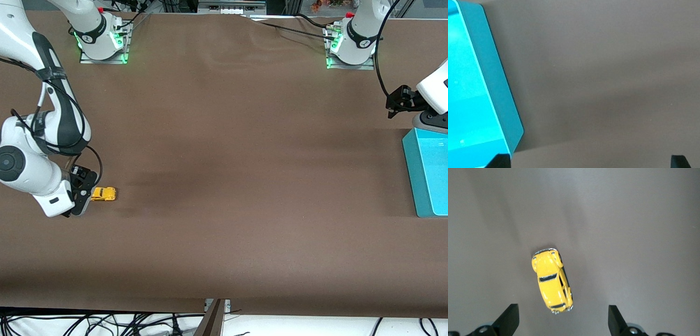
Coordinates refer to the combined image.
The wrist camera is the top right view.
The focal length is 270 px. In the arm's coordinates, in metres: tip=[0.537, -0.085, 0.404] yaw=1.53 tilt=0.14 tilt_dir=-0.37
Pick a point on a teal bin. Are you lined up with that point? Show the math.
Teal bin: pixel (496, 75)
Spot straight below the gripper: (613, 43)
Offset right in the picture ~ -0.231 m
Offset up in the picture ~ -0.052 m
Picture right, in the arm's axes = (cos(yaw), sin(yaw)) = (cos(1.53), sin(1.53)) = (0.041, 0.999)
Picture up, in the arm's axes = (-sin(yaw), cos(yaw)) = (-0.999, 0.041)
Move = offset right * picture right + offset up * picture up = -0.231 * (0.041, 0.999) + (-0.052) * (-0.999, 0.041) = (0.042, -0.233) m
New position = tip + move = (0.537, -0.085) + (0.042, -0.233) = (0.579, -0.318) m
Length of the move = sqrt(0.042**2 + (-0.233)**2) = 0.237 m
Lined up (within 0.02 m)? 0.237 >= 0.02, so no
